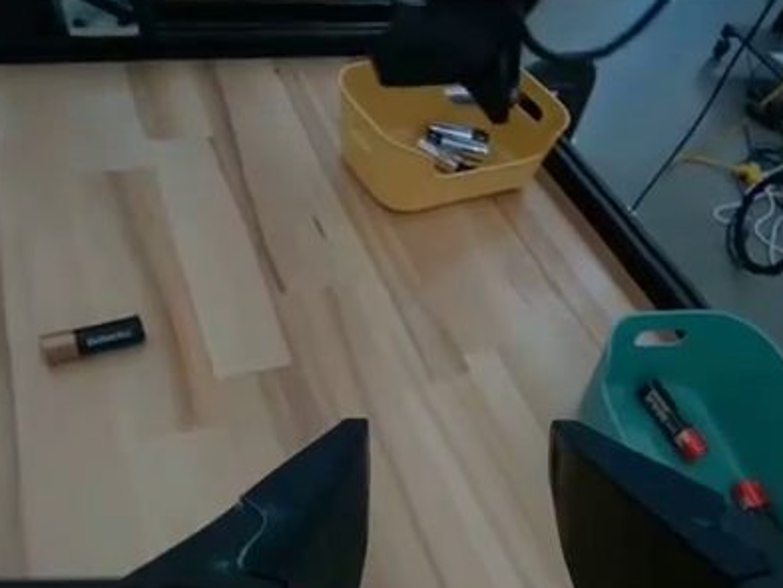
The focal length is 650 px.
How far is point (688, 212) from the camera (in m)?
2.05
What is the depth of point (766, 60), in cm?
264.7
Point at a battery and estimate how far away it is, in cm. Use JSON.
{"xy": [656, 401], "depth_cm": 36.9}
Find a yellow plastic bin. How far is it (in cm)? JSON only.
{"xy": [399, 176], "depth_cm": 42.1}
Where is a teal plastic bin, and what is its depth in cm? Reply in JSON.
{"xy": [718, 363], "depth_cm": 36.8}
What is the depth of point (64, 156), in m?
0.42
